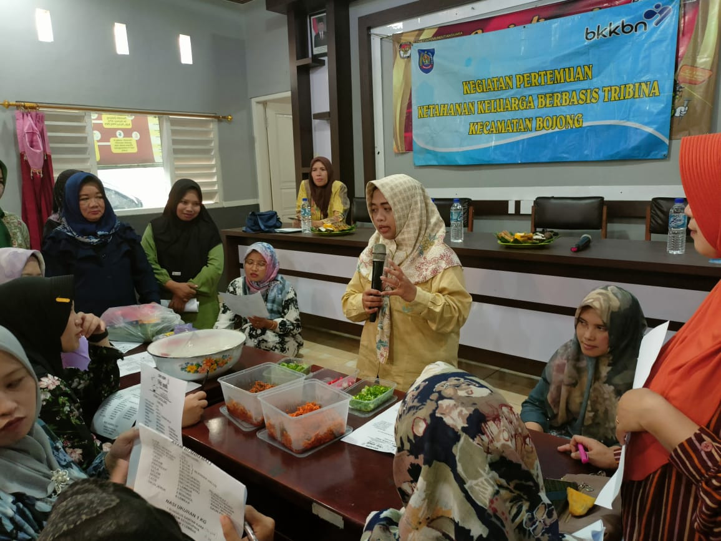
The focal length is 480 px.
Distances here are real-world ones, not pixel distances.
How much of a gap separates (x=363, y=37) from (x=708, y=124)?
10.7ft

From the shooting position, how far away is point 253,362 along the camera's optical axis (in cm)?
174

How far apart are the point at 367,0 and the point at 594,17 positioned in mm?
2323

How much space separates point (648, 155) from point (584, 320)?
2764 millimetres

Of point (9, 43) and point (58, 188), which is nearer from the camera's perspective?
point (58, 188)

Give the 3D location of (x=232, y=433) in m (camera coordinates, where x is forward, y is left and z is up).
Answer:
(1.30, 0.35, -0.44)

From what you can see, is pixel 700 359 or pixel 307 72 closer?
pixel 700 359

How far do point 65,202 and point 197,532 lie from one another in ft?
6.68

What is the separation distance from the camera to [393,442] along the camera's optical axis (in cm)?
121

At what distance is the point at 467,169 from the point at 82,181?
3.40 m

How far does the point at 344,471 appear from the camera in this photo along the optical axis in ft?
3.63

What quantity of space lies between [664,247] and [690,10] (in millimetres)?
1939

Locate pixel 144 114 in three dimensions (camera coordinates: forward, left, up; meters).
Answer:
(5.23, 2.35, 1.70)

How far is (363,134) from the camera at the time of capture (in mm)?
5230

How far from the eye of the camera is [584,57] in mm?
3787

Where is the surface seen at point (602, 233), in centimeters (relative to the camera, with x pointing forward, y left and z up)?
(368, -185, 29)

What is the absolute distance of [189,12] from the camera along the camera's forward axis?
5523mm

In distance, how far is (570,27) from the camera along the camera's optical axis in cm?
382

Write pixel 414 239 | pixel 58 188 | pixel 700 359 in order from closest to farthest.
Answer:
pixel 700 359 < pixel 414 239 < pixel 58 188

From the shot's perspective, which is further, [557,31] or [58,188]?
[557,31]

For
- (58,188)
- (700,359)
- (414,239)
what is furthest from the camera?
(58,188)

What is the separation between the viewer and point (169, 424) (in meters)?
1.12

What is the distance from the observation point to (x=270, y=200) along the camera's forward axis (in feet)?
21.4
